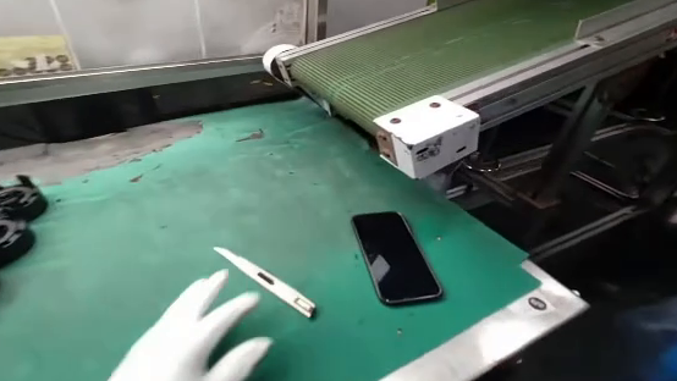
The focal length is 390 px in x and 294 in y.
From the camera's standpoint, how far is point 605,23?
51.1 centimetres

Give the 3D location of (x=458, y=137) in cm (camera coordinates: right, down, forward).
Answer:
(14.0, -8.2, 45.2)

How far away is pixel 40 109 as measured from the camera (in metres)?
0.899

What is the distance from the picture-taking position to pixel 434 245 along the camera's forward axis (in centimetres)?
58.0

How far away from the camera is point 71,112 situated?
0.936 metres

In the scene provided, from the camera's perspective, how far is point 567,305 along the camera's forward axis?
1.741 feet

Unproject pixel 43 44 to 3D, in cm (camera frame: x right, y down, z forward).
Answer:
(-48.5, -30.9, 55.9)

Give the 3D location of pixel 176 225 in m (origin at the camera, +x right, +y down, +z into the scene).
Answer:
(-0.230, 0.062, 0.577)

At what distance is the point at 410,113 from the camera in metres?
0.457

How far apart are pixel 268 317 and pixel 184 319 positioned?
110 millimetres

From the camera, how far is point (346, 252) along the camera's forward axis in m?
0.561

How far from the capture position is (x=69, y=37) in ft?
1.854

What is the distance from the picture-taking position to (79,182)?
25.33 inches

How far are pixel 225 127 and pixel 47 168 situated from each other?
0.322 metres
